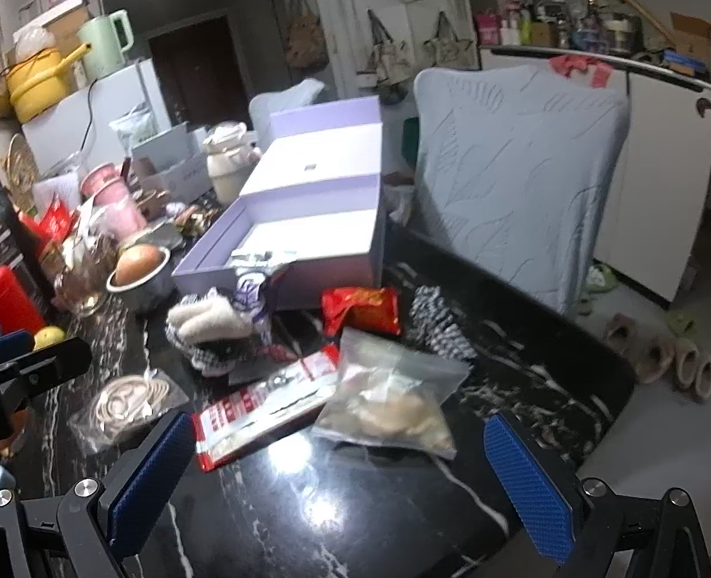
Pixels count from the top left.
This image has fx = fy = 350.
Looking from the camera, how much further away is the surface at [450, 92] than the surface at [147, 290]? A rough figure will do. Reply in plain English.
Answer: 224 millimetres.
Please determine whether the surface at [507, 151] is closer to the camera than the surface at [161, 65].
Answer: Yes.
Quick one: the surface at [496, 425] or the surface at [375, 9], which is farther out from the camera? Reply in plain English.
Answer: the surface at [375, 9]
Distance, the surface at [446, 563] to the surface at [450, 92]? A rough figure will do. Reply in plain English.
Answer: Around 721 millimetres.
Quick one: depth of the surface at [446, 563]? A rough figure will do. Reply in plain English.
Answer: Roughly 148 millimetres.
